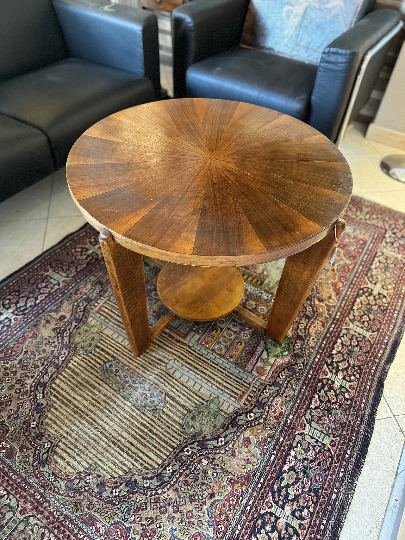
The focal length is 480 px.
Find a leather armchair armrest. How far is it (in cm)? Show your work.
Pixel: (345, 70)
Edge pixels: (314, 127), (381, 9)
Size in pixels = √((381 − 314)² + (127 − 9)²) = 136 px
Physical size ≈ 52.0 cm
Distance from the camera = focal length × physical size ÷ size in pixels = 480 × 52.0 ÷ 136 = 183.5 cm
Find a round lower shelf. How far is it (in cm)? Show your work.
Pixel: (200, 290)
Edge pixels: (157, 287), (242, 294)
Size in pixels = √((242 − 157)² + (294 − 287)²) = 85 px
Physical size ≈ 28.2 cm
Distance from the camera = focal length × physical size ÷ size in pixels = 480 × 28.2 ÷ 85 = 159.2 cm
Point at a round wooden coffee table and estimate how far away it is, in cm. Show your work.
Pixel: (209, 207)
Edge pixels: (73, 196), (343, 222)
Size in pixels = √((343 − 73)² + (222 − 196)²) = 271 px
Physical size ≈ 73.0 cm
Distance from the camera = focal length × physical size ÷ size in pixels = 480 × 73.0 ÷ 271 = 129.3 cm
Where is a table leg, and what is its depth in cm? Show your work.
Pixel: (128, 290)
Edge pixels: (108, 230), (143, 351)
Size in pixels = √((143 − 108)² + (351 − 230)²) = 126 px
Physical size ≈ 34.2 cm
Distance from the camera = focal length × physical size ÷ size in pixels = 480 × 34.2 ÷ 126 = 130.3 cm
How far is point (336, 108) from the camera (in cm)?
186.5
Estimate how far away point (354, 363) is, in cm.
151.7
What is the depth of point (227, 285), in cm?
160.2
